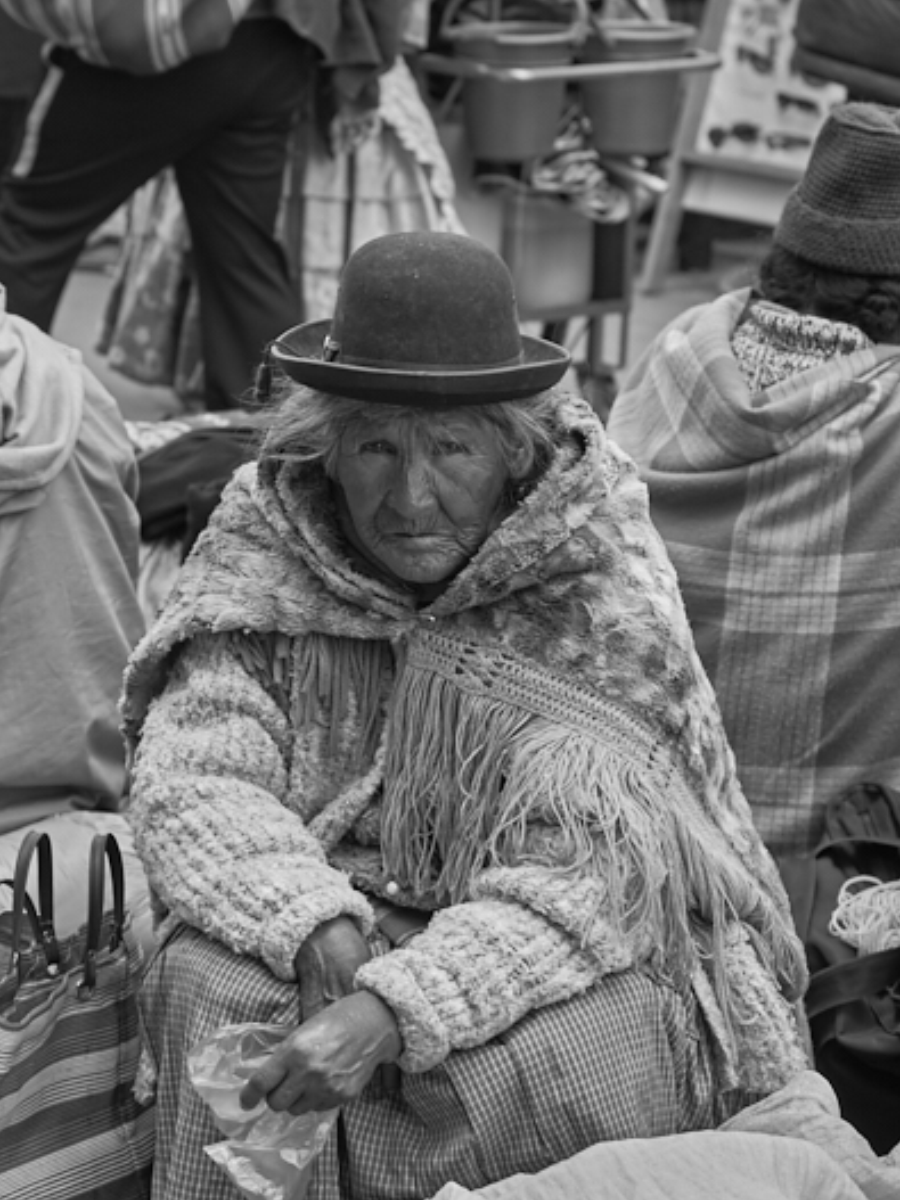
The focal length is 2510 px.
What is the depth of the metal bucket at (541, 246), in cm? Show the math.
Edge pixels: (545, 194), (545, 321)
Actual span ~ 33.0 cm
Apparent span = 321 - 194 = 127 px
Distance = focal length * actual span / apparent span = 2510 * 33.0 / 127 = 652.2 cm
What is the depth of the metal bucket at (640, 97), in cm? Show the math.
Edge pixels: (625, 19), (625, 161)
Actual span ~ 35.7 cm
Apparent span = 161 - 19 = 142 px
Distance = focal length * actual span / apparent span = 2510 * 35.7 / 142 = 631.0 cm
